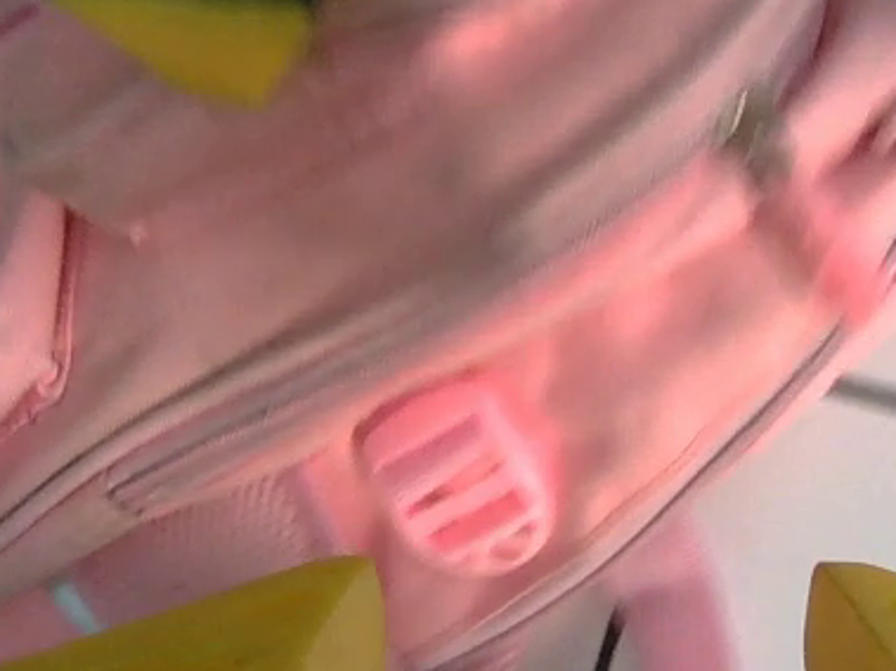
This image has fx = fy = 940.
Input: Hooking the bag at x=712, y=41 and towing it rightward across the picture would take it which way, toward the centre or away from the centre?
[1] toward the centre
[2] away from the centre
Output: [2]
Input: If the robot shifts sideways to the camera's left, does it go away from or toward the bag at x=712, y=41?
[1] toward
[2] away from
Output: [2]
